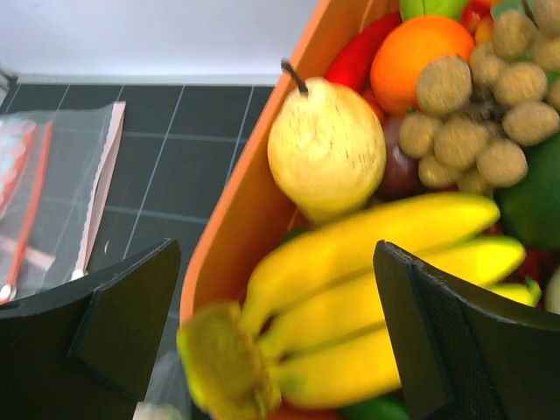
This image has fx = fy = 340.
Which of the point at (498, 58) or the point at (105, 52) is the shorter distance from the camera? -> the point at (498, 58)
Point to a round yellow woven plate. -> not in this picture
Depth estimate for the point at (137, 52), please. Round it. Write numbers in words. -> forty-seven centimetres
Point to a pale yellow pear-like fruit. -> (325, 149)
